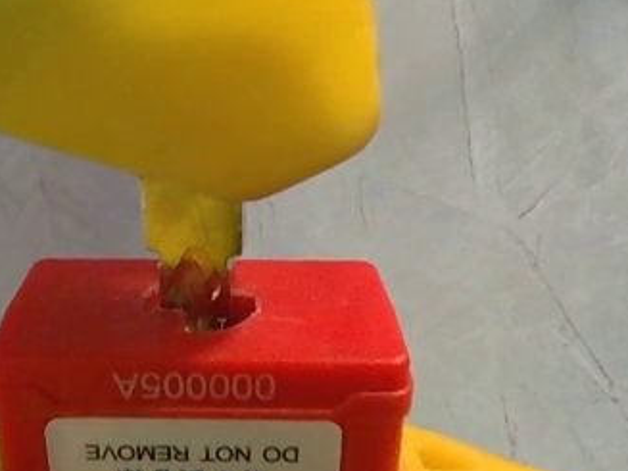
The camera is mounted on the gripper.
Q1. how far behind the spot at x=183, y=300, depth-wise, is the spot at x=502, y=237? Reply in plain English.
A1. The spot at x=502, y=237 sits 173mm further back.

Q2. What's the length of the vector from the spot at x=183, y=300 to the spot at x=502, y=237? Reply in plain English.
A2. Straight line: 186mm.

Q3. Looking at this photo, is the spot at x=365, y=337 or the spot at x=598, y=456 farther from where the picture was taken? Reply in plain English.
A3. Looks like the spot at x=598, y=456.

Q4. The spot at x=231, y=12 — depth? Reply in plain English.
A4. About 41mm from the camera.

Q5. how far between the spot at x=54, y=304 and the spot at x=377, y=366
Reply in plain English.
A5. Approximately 31mm.

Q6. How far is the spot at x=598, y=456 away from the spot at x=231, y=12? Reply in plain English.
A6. The distance is about 229mm.

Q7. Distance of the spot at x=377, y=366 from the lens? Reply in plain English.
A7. 66mm, roughly.

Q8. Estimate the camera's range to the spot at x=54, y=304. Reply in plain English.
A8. About 72mm.

